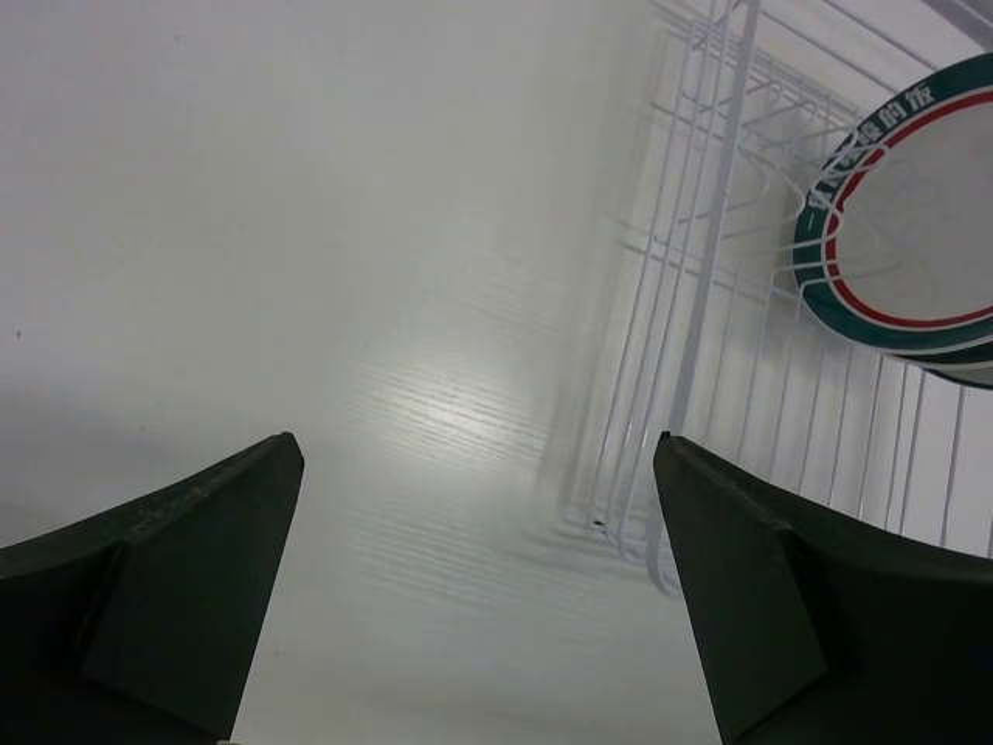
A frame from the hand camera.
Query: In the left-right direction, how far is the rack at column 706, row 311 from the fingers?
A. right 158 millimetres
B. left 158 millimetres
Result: A
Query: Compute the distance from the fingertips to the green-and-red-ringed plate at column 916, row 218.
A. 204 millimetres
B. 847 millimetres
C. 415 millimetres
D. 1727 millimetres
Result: C
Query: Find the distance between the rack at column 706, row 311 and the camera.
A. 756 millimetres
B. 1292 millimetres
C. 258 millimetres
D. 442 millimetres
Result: D
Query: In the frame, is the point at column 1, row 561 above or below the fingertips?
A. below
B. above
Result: A
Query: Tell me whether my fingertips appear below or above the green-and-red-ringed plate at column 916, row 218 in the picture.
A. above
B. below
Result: B
